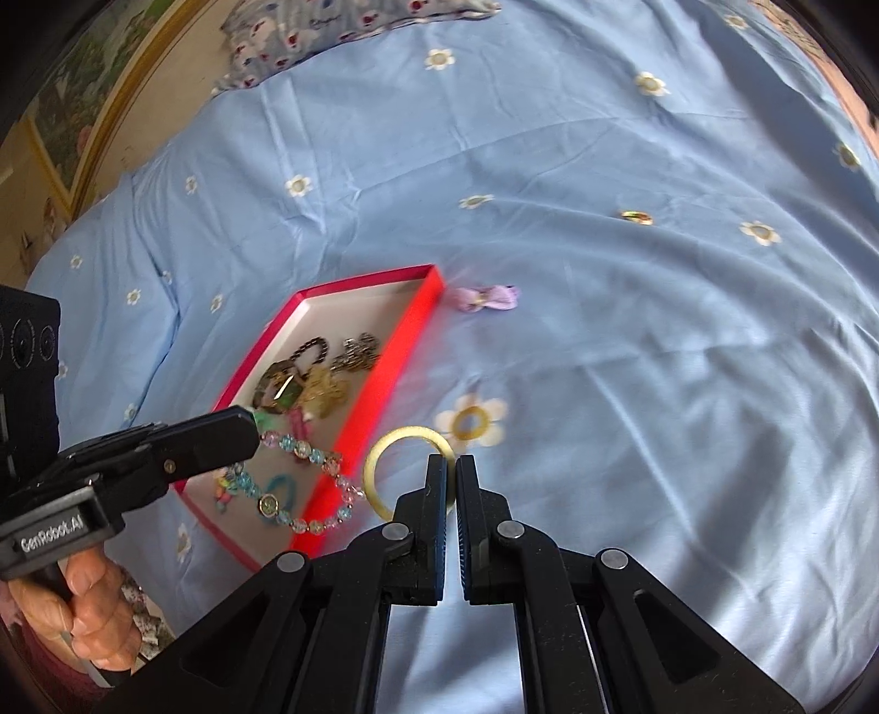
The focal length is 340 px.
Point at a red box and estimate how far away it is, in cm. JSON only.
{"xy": [391, 306], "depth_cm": 32.7}
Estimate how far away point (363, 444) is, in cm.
22.1
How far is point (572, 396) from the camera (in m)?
0.19
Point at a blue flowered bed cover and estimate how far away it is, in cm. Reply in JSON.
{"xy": [676, 390], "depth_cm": 16.0}
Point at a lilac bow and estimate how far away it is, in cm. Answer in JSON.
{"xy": [499, 296], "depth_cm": 24.1}
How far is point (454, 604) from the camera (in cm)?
13.3
